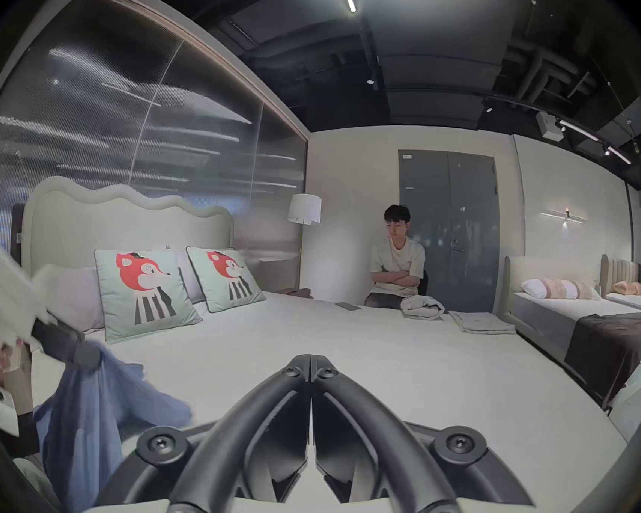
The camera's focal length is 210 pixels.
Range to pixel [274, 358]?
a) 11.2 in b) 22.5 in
b
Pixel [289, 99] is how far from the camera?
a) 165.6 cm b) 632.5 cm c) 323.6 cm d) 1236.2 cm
c
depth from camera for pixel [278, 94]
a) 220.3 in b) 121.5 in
b
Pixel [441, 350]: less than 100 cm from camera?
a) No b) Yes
b
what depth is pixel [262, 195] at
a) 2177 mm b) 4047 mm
a
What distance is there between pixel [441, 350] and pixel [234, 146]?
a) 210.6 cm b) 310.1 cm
a
